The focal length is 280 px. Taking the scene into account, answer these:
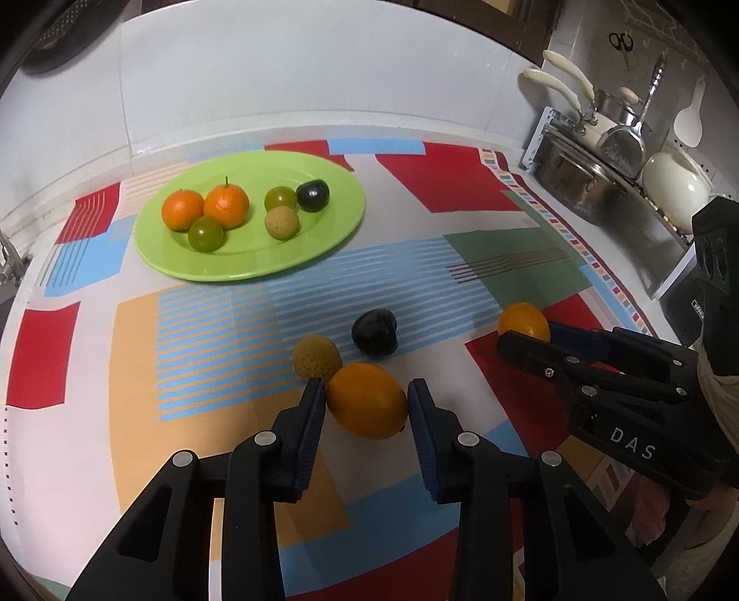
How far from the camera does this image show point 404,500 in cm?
12.0

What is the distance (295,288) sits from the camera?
0.192 metres

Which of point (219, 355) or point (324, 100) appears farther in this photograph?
point (324, 100)

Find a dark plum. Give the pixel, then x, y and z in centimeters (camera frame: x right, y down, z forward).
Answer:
(375, 331), at (0.5, 1.0, 15.6)

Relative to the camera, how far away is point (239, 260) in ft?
0.599

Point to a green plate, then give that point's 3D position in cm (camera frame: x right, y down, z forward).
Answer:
(323, 231), at (-3.3, -6.4, 21.3)

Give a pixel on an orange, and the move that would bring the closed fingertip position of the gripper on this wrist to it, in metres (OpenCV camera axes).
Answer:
(367,400), offset (0.001, 0.000, -0.020)

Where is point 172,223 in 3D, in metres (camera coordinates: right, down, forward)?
(-0.160, -0.075, 0.185)

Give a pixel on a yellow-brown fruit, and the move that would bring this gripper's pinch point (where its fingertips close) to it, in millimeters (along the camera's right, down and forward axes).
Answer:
[317, 356], offset (-24, -13, 10)

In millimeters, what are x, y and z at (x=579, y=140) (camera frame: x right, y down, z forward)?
(418, -338, 357)

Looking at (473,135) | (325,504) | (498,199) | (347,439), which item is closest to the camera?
(325,504)

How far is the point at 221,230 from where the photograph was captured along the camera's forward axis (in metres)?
0.193

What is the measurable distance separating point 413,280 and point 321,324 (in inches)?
3.21

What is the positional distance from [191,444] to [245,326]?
0.081 meters

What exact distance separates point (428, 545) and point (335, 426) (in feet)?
0.272

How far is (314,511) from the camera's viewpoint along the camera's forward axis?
0.111m

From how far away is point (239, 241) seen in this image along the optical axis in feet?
0.682

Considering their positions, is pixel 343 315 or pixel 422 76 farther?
pixel 422 76

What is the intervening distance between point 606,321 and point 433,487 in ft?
0.994

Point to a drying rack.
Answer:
(653, 203)

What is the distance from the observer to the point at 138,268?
0.180 m

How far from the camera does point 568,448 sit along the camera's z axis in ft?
0.473
